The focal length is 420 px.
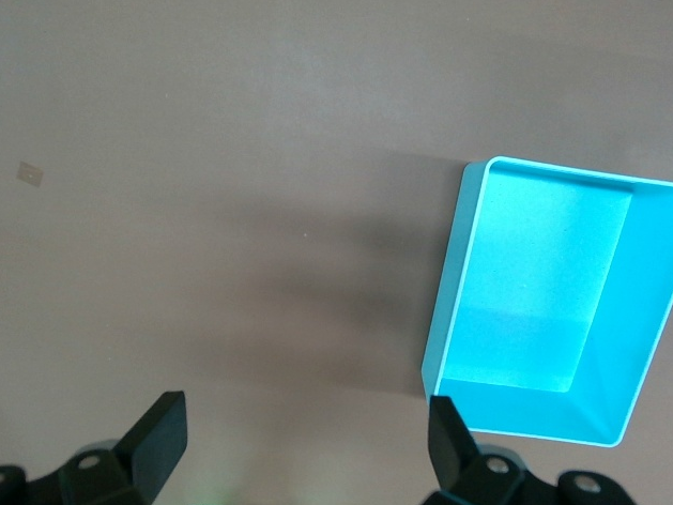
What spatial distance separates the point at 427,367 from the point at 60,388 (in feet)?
1.713

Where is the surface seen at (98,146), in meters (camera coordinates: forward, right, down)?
(0.510, -0.294, -0.132)

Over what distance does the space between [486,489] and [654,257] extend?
51.0 cm

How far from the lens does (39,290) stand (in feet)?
1.822

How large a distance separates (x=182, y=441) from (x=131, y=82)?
478 mm

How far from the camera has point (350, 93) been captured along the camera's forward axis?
0.496 m

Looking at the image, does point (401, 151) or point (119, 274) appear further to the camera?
point (119, 274)

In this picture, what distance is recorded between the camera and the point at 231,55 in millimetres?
485

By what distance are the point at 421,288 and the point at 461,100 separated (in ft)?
0.794

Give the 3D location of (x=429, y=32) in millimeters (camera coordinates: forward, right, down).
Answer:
(480, 109, -256)

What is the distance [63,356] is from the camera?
1.901 ft

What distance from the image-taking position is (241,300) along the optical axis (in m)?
0.559

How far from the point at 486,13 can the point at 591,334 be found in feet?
1.446

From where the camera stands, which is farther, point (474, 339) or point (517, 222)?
point (474, 339)

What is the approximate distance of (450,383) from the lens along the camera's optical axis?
581mm

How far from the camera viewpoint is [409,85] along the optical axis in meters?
0.493

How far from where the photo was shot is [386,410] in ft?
1.970

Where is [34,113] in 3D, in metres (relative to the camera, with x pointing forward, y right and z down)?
(0.501, -0.366, -0.168)

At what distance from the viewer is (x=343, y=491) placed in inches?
25.05

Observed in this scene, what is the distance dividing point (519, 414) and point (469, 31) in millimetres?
479
